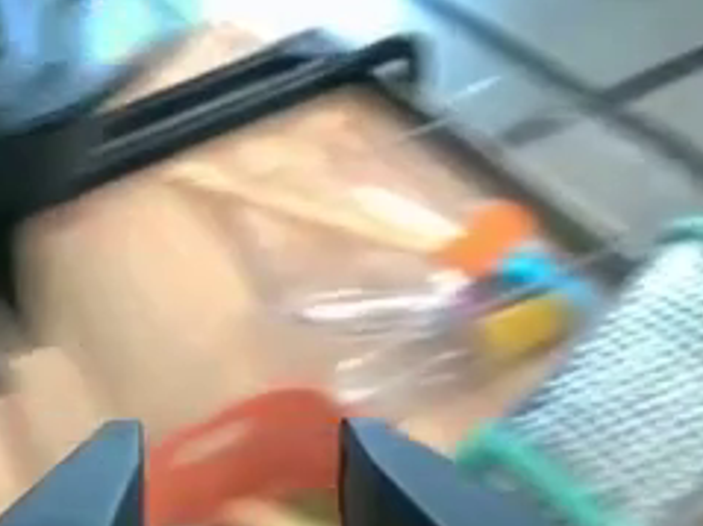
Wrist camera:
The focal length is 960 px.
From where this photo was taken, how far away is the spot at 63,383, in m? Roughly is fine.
0.65 meters
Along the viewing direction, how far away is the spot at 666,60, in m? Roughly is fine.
2.49 meters
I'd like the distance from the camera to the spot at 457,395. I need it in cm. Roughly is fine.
65 centimeters
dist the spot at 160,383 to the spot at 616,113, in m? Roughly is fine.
1.88 meters
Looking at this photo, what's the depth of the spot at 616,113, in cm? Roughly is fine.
233 centimeters
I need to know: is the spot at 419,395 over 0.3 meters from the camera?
yes
